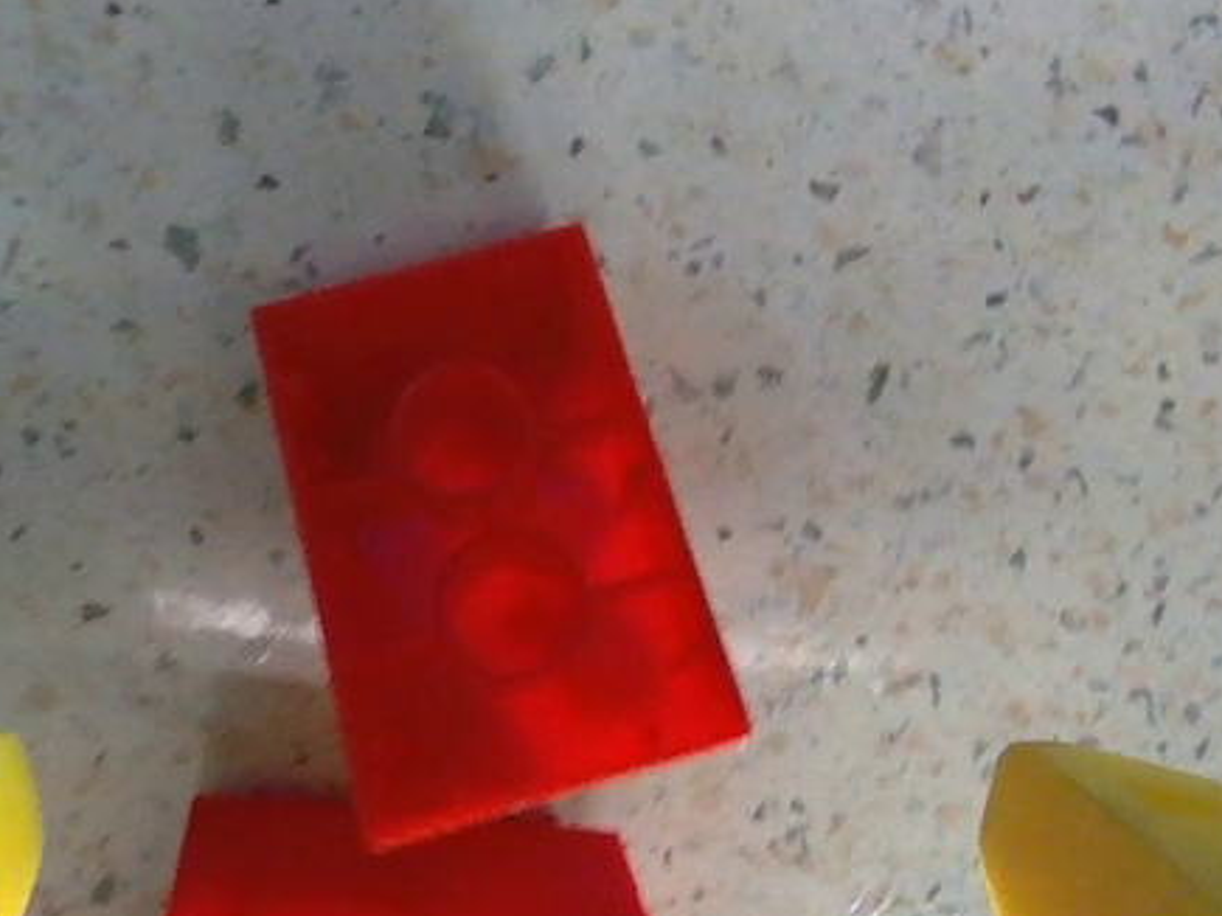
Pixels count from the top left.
Operator: Let's figure out how wide the red lego at pixel (x=521, y=627) is. Use m. Digits only.
Robot: 0.031
Operator: Longest visible extent of the red lego at pixel (x=521, y=627) in m? Digits only.
Robot: 0.048
Operator: Estimate depth: the red lego at pixel (x=521, y=627). Use m. Digits only.
Robot: 0.095
